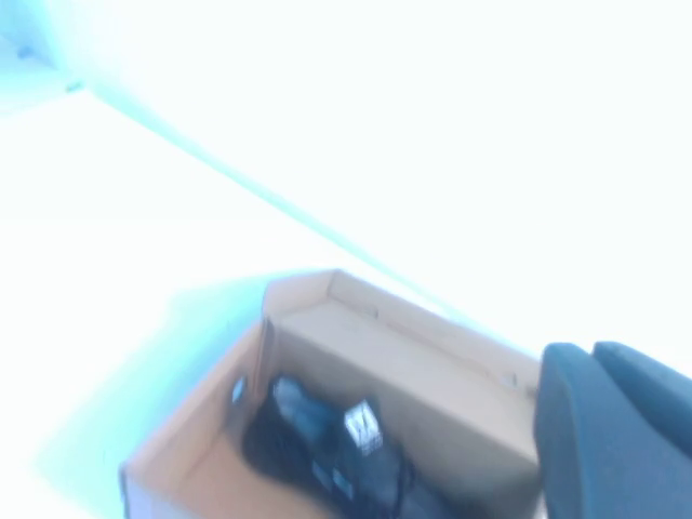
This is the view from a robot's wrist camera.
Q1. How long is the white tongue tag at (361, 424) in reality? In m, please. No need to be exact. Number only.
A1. 0.04

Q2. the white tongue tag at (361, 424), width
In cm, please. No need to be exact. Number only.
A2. 3

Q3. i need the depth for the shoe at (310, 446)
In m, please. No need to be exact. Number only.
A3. 0.62

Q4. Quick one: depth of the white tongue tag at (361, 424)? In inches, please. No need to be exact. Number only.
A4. 24

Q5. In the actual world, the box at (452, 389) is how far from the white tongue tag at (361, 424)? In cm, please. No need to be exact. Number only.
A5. 13

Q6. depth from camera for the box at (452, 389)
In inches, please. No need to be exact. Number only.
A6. 27

